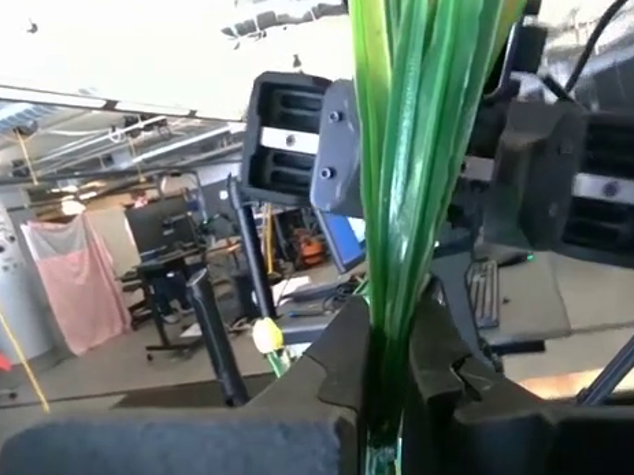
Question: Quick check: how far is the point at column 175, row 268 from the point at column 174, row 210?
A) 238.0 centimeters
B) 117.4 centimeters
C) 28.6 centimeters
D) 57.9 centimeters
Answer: D)

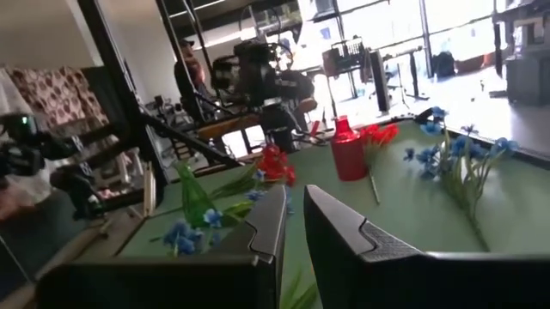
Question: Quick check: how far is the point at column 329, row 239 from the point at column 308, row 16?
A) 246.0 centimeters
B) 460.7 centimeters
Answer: B)

